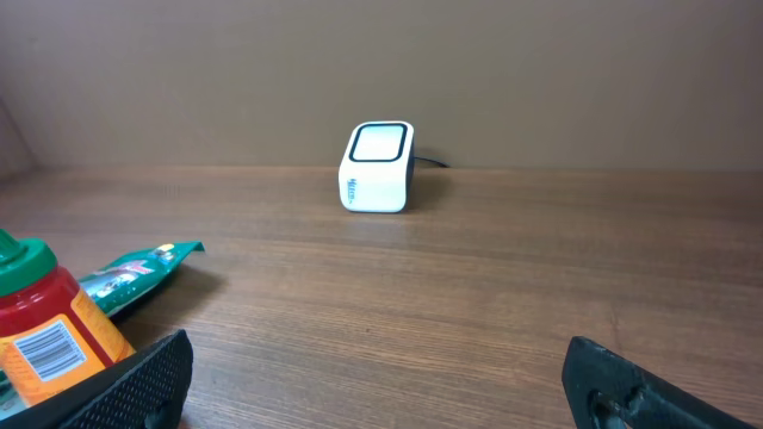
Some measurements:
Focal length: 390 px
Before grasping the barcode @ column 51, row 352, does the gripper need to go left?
yep
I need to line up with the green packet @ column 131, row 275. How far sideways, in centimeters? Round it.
Close to 24 cm left.
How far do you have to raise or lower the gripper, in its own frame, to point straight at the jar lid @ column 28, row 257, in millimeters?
The up/down move of the end effector in its own frame that lines it up with the jar lid @ column 28, row 257 is 45 mm down.
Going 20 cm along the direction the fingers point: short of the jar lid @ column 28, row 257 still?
nope
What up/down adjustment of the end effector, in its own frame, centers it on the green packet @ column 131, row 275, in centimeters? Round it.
Move the gripper 14 cm down.
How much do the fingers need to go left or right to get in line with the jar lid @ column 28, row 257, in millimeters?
About 203 mm left, I think.
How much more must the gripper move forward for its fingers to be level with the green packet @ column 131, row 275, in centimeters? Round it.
24 cm forward.
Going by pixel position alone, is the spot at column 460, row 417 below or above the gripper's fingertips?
The spot at column 460, row 417 appears below the gripper's fingertips in the photo.
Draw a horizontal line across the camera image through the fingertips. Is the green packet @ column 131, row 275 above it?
Yep.
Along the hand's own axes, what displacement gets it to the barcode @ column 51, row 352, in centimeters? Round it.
Move 20 cm left, 10 cm down and 10 cm forward.
